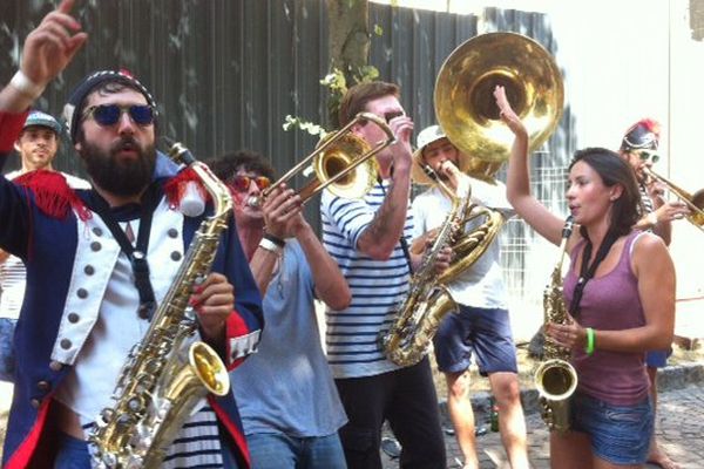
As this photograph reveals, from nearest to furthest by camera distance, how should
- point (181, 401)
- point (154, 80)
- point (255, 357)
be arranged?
1. point (181, 401)
2. point (255, 357)
3. point (154, 80)

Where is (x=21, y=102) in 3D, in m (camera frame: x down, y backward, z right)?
(-0.33, -2.53, -0.82)

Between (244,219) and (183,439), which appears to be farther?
(244,219)

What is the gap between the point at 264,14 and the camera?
347 inches

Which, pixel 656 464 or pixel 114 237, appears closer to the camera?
pixel 114 237

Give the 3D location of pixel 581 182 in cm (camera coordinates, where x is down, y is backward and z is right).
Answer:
(-21, -418, 94)

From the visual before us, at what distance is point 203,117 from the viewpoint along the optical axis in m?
8.51

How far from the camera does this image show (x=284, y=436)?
3426 millimetres

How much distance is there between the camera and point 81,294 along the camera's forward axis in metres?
2.70

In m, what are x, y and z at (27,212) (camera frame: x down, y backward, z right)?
(-0.06, -2.72, -0.87)

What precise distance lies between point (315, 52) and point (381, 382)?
555 cm

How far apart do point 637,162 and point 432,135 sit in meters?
1.22

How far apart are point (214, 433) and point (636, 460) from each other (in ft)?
5.89

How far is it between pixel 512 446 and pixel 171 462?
311 centimetres

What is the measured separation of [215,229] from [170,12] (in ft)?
19.2

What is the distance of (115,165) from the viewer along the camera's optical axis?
2.85m

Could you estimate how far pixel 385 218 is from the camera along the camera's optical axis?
12.9 feet

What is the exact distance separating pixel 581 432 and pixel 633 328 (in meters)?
0.45

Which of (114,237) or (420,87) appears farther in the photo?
(420,87)

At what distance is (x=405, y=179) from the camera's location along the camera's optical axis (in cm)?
404

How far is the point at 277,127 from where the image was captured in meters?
8.95

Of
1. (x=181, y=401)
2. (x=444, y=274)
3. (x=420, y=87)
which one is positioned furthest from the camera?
(x=420, y=87)

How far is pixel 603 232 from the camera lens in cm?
411
